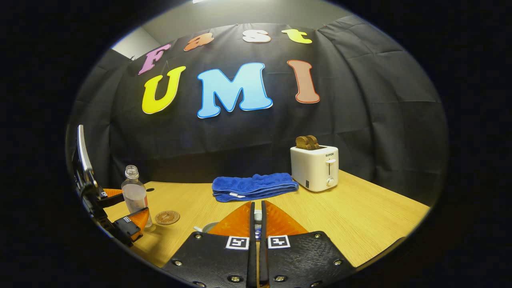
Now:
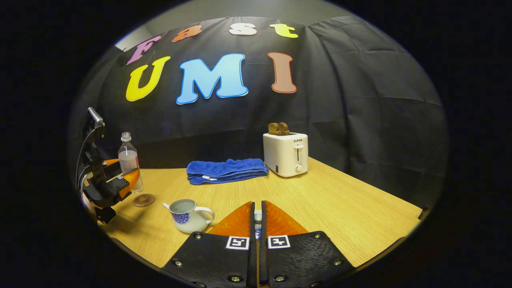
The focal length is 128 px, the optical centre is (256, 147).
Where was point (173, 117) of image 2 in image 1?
[194, 131]
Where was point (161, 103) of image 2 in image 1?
[180, 116]
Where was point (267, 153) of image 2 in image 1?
[296, 168]
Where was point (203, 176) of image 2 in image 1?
[230, 193]
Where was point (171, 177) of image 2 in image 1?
[195, 192]
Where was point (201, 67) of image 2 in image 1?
[220, 78]
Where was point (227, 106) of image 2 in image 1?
[251, 119]
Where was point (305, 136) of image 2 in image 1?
[336, 149]
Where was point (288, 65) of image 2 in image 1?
[309, 73]
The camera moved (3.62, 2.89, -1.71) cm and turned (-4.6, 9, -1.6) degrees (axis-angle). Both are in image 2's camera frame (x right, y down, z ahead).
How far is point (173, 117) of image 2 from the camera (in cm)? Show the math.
Match in image 1: (194, 131)
Lens distortion: too large to triangulate
Depth by eye ≈ 56.3 cm
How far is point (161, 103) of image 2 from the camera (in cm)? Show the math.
Match in image 1: (180, 116)
Lens distortion: too large to triangulate
Depth by eye ≈ 52.9 cm
